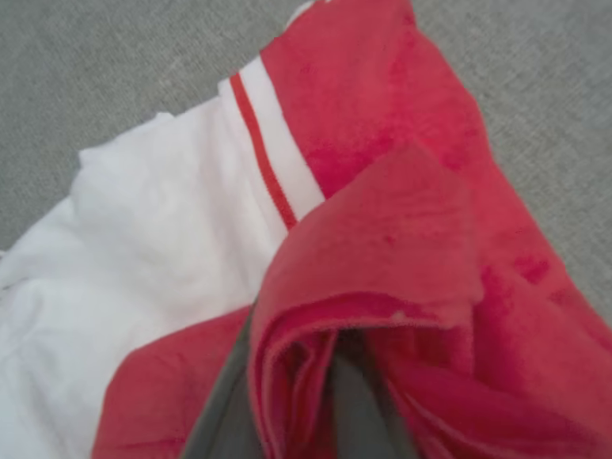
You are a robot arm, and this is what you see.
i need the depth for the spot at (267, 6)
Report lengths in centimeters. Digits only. 13.8
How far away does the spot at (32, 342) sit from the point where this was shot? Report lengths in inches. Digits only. 4.2
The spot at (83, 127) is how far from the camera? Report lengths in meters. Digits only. 0.151
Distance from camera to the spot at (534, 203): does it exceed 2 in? yes
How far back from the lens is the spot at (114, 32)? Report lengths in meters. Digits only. 0.155
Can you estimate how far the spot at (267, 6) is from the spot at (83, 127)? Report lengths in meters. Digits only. 0.085
